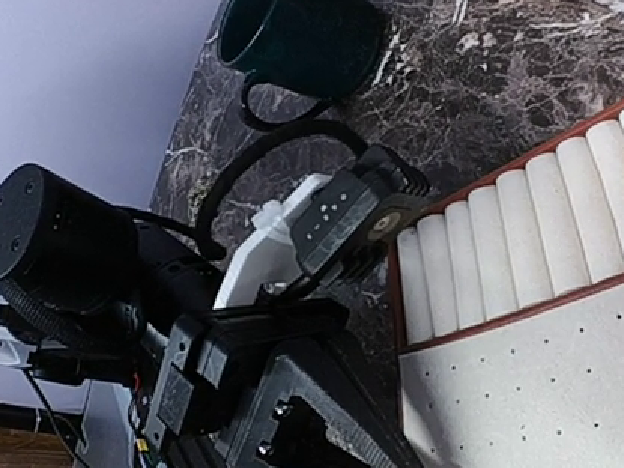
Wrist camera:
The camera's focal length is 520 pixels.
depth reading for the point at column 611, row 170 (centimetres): 16
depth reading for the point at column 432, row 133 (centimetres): 27
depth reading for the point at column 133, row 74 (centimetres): 68
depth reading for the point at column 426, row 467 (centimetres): 20
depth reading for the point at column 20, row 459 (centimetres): 72
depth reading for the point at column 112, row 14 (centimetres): 64
